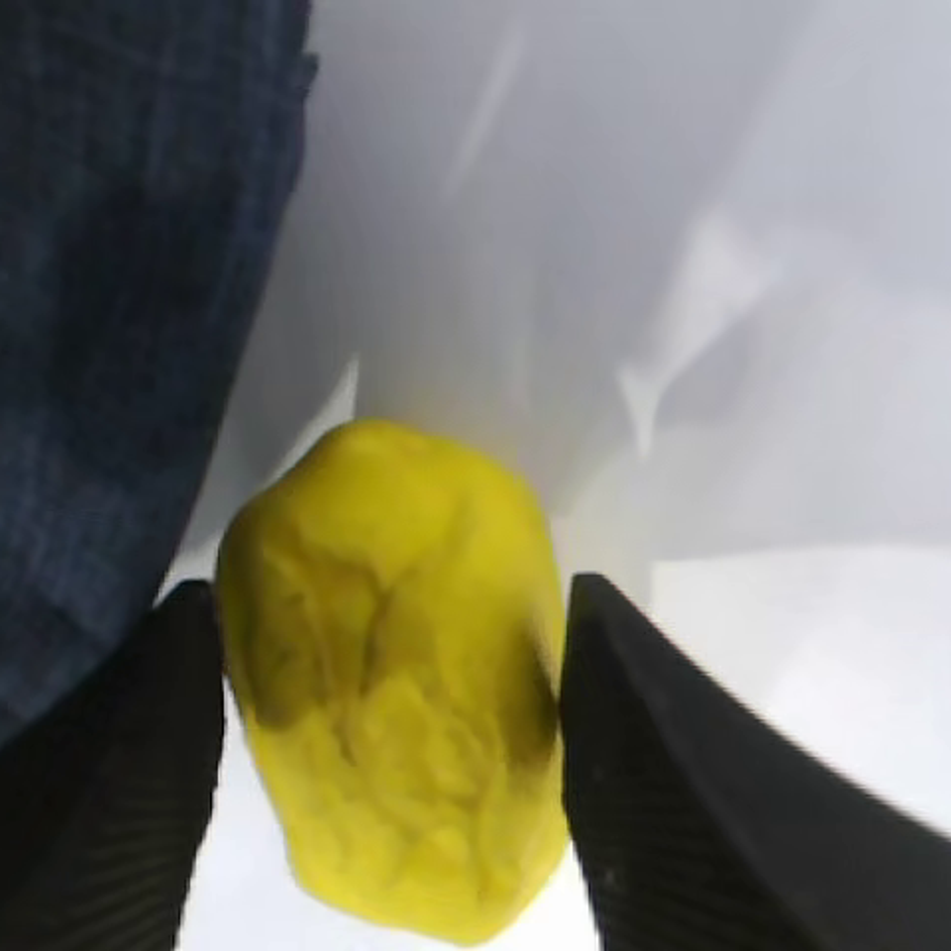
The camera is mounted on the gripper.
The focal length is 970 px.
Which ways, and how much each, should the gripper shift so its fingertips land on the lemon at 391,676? 0.1 cm to the right, 0.1 cm down, 0.5 cm back
